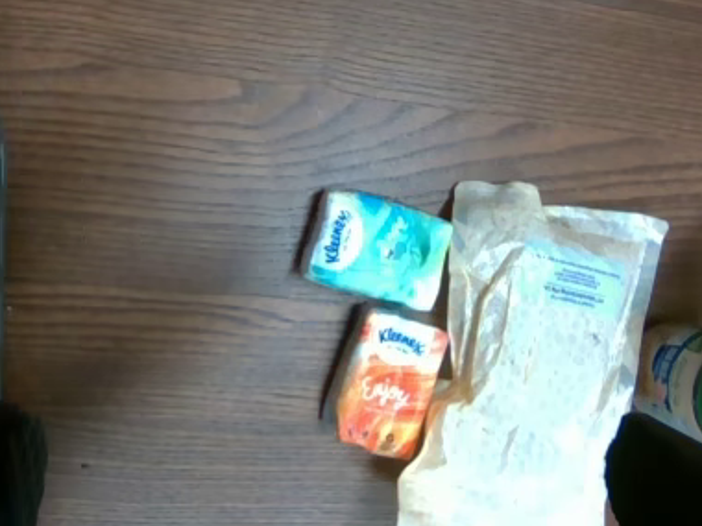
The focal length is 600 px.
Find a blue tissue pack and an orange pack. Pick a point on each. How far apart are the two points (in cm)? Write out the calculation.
Blue tissue pack: at (377, 250), depth ≈ 32.7 cm
Orange pack: at (381, 392), depth ≈ 33.1 cm
Offset in the image plane ≈ 7.9 cm
Depth offset = 33.1 − 32.7 = 0.4 cm
Distance = √(offset in the image plane² + depth offset²) = √(7.9² + 0.4²) = 7.9 cm
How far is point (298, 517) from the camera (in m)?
0.350
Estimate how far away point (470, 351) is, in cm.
33.5
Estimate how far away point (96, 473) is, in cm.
32.7
